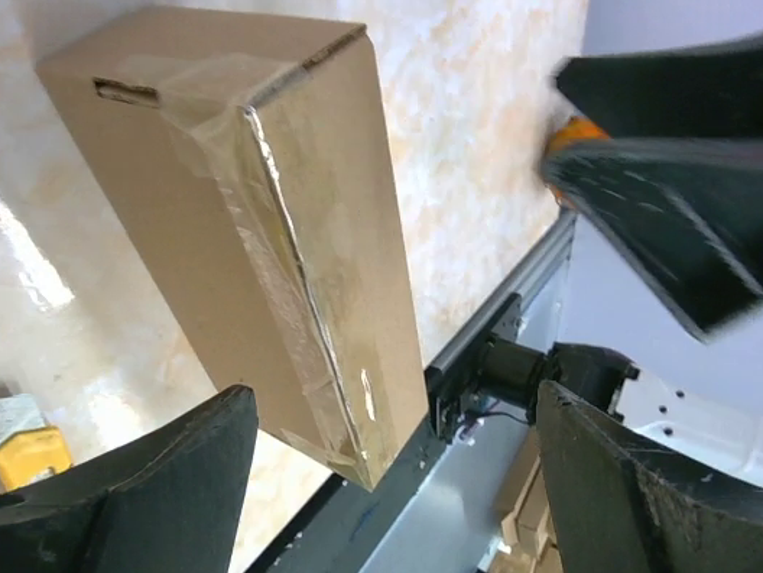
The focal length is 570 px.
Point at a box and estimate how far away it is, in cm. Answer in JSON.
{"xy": [227, 129], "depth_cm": 13.6}
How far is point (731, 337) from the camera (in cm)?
76.5
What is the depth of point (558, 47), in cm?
54.6
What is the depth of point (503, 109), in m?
0.482
